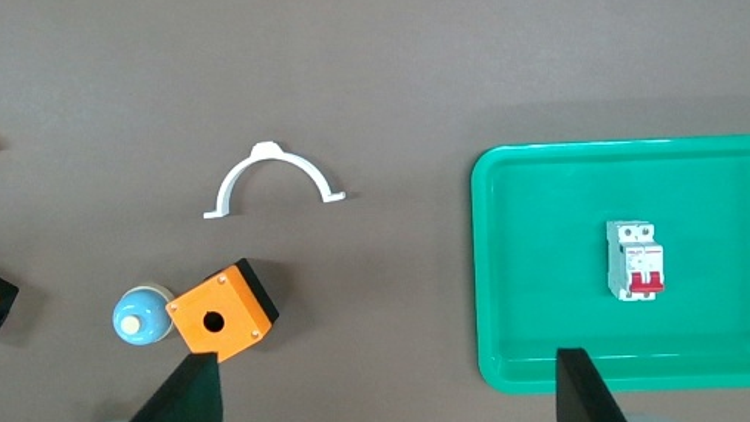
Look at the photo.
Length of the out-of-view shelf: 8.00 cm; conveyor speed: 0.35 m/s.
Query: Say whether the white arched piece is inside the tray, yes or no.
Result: No, the white arched piece is not inside the tray.
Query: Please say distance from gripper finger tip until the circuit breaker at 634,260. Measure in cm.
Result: 43.6
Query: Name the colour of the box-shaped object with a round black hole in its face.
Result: Orange and black
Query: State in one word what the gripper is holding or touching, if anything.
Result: Nothing
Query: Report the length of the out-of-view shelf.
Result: The out-of-view shelf is 8.00 cm long.
